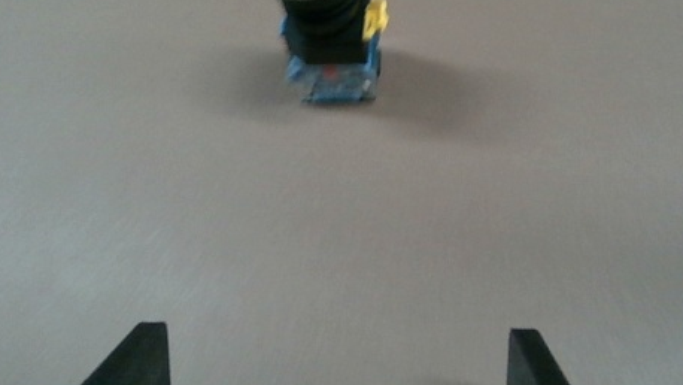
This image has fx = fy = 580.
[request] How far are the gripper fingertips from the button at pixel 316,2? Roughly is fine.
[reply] The straight-line distance between the gripper tips and the button at pixel 316,2 is 11 centimeters.
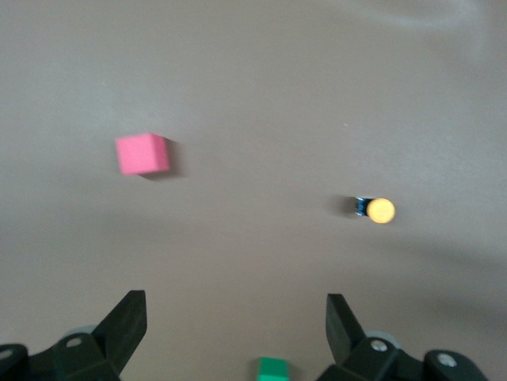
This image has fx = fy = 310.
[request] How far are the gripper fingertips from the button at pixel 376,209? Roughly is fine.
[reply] The straight-line distance between the gripper tips and the button at pixel 376,209 is 35 centimeters.
